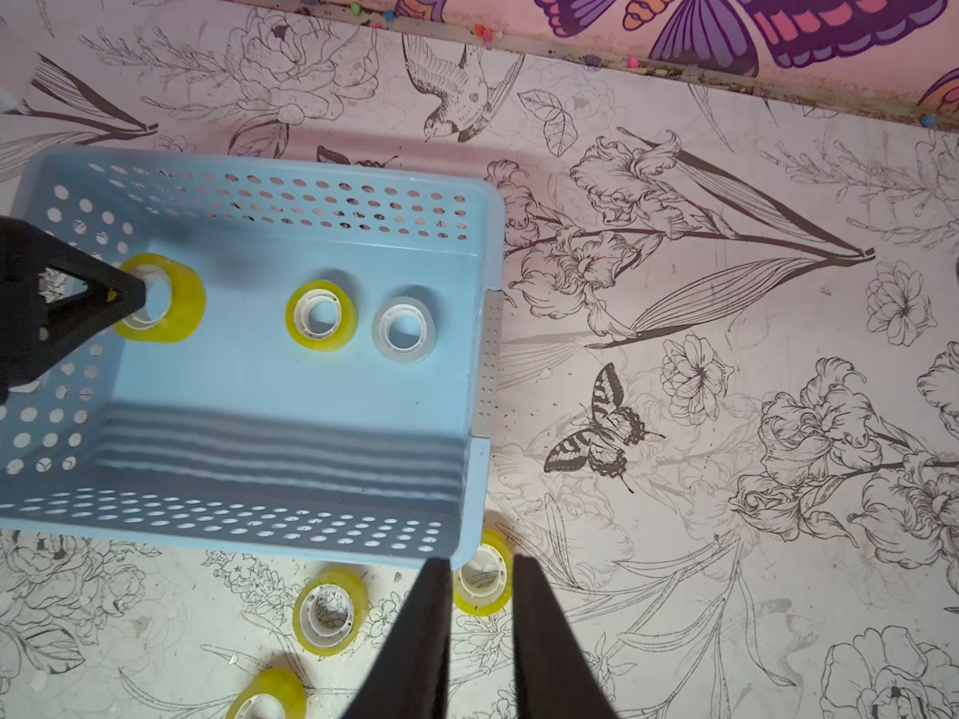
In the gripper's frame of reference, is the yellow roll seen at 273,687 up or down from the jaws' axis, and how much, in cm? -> 21.0 centimetres down
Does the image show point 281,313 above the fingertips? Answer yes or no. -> yes
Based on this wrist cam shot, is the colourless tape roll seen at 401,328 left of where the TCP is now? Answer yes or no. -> yes
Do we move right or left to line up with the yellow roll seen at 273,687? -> left
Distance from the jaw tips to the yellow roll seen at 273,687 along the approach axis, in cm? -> 8.0 centimetres
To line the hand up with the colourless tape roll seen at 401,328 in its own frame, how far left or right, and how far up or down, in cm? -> 6.5 centimetres to the left, 3.6 centimetres down
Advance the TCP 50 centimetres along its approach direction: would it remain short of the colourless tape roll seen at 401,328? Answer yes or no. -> no
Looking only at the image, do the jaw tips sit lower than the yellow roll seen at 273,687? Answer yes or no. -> no
